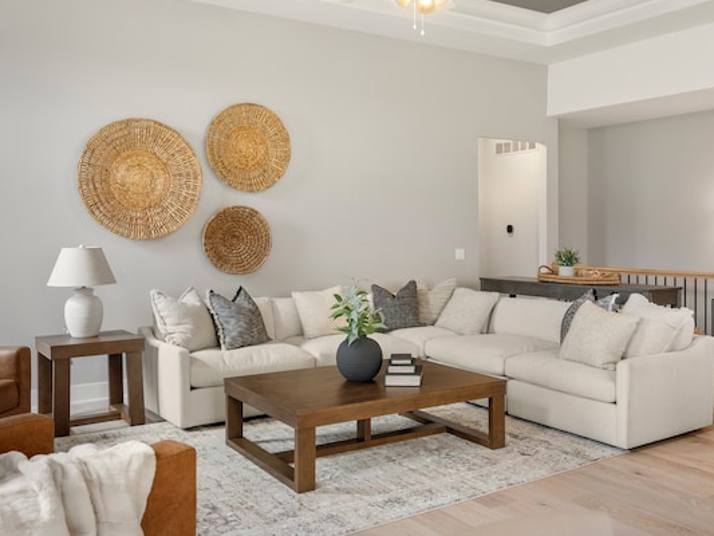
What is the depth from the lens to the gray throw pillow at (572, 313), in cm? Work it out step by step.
Opposite edges: (595, 291), (559, 334)
True span parallel to the image plane: about 38.4 cm
Apparent span = sqrt((595 - 559)^2 + (334 - 291)^2) = 56 px
Focal length: about 720 px
Distance = focal length * true span / apparent span = 720 * 38.4 / 56 = 493.7 cm
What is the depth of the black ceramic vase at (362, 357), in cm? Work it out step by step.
Opposite edges: (335, 360), (383, 360)
True span parallel to the image plane: about 27.1 cm
Apparent span = 383 - 335 = 48 px
Distance = focal length * true span / apparent span = 720 * 27.1 / 48 = 406.5 cm
